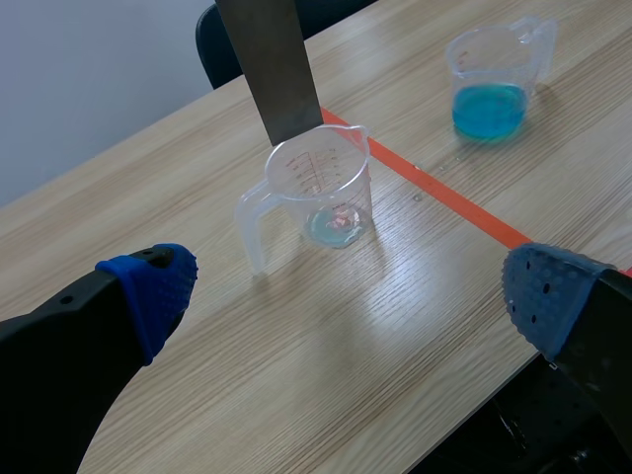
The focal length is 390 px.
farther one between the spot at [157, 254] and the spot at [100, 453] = the spot at [100, 453]
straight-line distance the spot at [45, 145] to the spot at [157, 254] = 0.982 meters
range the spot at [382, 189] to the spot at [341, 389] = 0.216 meters
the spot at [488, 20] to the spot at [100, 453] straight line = 0.731 meters
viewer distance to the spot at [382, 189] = 0.420 meters
